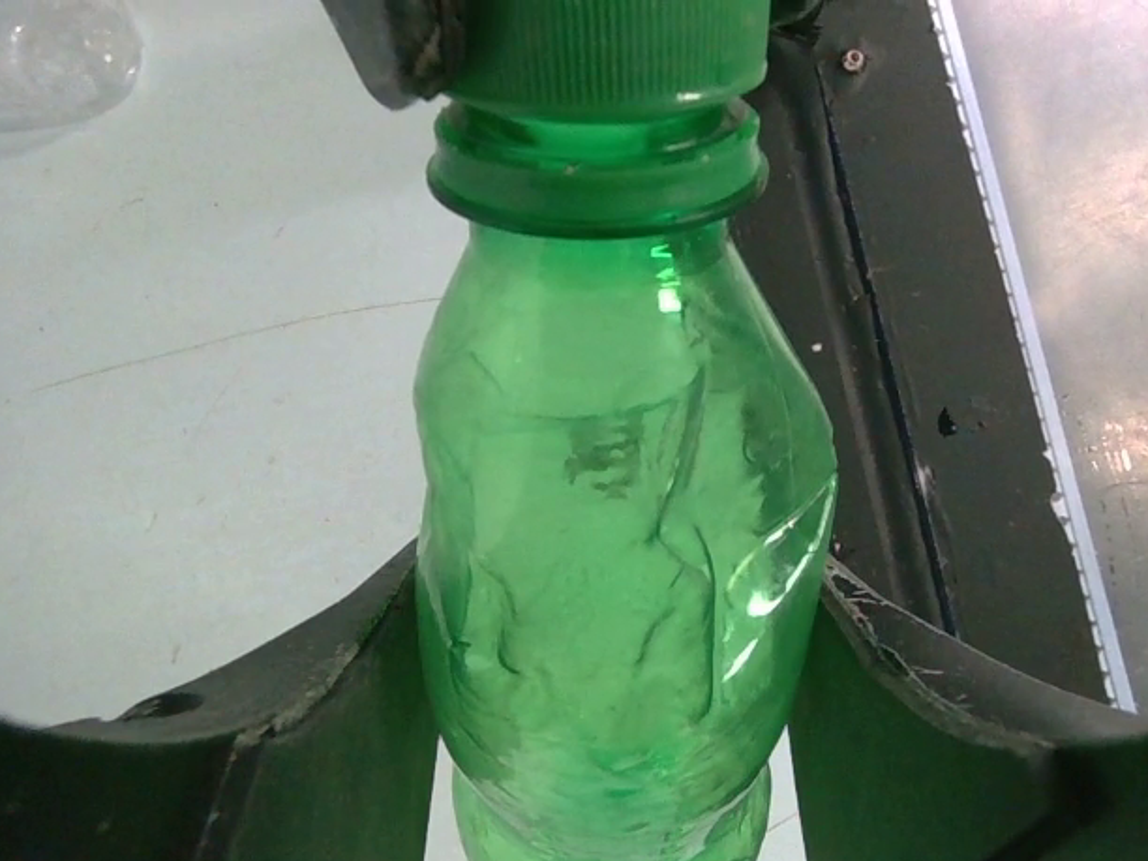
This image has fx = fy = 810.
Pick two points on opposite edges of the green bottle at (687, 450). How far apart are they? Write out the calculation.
Actual size ≈ 4.9 cm
Opposite edges: (422, 450), (831, 450)
Apparent size = 831 − 422 = 409 px
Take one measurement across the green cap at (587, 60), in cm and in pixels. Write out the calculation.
Actual size ≈ 2.5 cm
Opposite edges: (466, 60), (764, 60)
Apparent size = 764 − 466 = 298 px
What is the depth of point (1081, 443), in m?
0.343
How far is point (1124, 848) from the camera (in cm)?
4.6
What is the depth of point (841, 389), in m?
0.340
